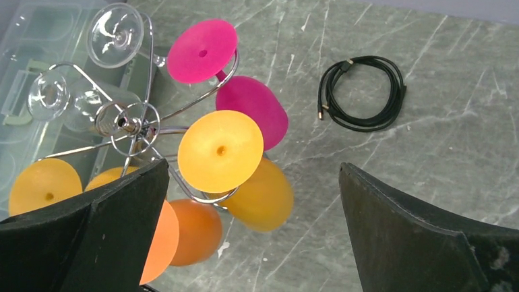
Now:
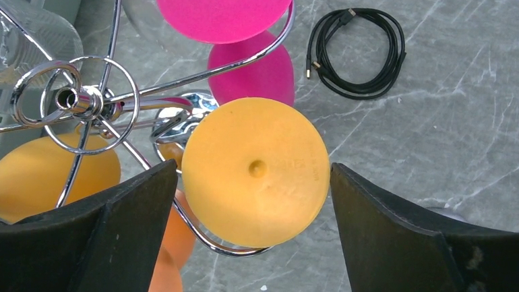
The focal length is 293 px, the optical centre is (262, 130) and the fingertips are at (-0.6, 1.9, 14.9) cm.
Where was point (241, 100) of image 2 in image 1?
[215, 112]
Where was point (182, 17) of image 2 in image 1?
[180, 73]
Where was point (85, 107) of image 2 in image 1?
[132, 128]
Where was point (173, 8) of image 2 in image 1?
[176, 70]
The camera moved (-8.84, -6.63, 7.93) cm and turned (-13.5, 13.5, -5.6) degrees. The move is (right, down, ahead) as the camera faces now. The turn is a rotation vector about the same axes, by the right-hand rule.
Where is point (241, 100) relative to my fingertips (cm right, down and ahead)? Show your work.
Same point in image 1: (215, 112)
Lens distortion: small
Without the rotation = (215, 112) rotated by (13.5, -13.5, 5.6) degrees = (141, 27)
Disparity in x = 141 - 241 = -100 px
Pixels from centre = 141 - 262 = -121 px
Depth = (focal length * move right - pixels from centre * move ahead) / disparity = (293 * (-8.84) - (-121) * 7.93) / (-100) = (-2590.12 - (-959.53)) / (-100) = -1630.59 / (-100) = 16.3 cm
Right of the camera = (x - centre x) * depth / focal length = (241 - 262) * 16.3 / 293 = -1.2 cm
Down from the camera = (y - centre y) * depth / focal length = (100 - 130) * 16.3 / 293 = -1.7 cm
From the fingertips = (right, down, depth) - fingertips = (-1.2, -1.7, 16.3) - (-0.6, 1.9, 14.9) = (-0.6, -3.6, 1.4) cm
Between the fingers? no
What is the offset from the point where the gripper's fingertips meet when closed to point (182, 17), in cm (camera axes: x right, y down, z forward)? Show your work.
Same point in image 1: (180, 73)
Lens distortion: small
Without the rotation = (180, 73) rotated by (13.5, -13.5, 5.6) degrees = (98, -28)
Disparity in x = 98 - 182 = -84 px
Pixels from centre = 98 - 262 = -164 px
Depth = (focal length * move right - pixels from centre * move ahead) / disparity = (293 * (-8.84) - (-164) * 7.93) / (-84) = (-2590.12 - (-1300.52)) / (-84) = -1289.6 / (-84) = 15.4 cm
Right of the camera = (x - centre x) * depth / focal length = (182 - 262) * 15.4 / 293 = -4.2 cm
Down from the camera = (y - centre y) * depth / focal length = (17 - 130) * 15.4 / 293 = -5.9 cm
From the fingertips = (right, down, depth) - fingertips = (-4.2, -5.9, 15.4) - (-0.6, 1.9, 14.9) = (-3.6, -7.8, 0.5) cm
Between the fingers? no
